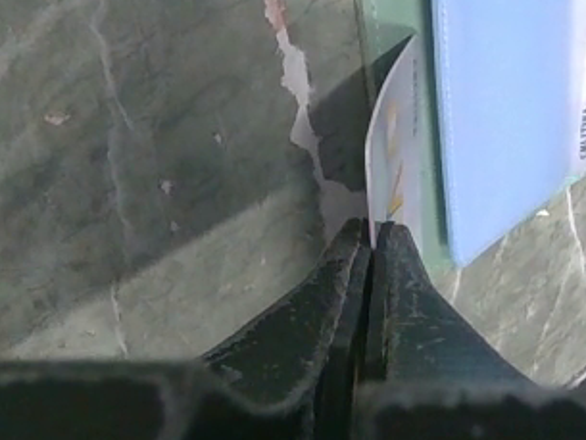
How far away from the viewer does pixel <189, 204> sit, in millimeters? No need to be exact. 153
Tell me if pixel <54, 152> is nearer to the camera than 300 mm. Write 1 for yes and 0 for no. 1
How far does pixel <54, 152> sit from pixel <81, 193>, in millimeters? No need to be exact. 9
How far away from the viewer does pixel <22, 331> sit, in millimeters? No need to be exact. 146
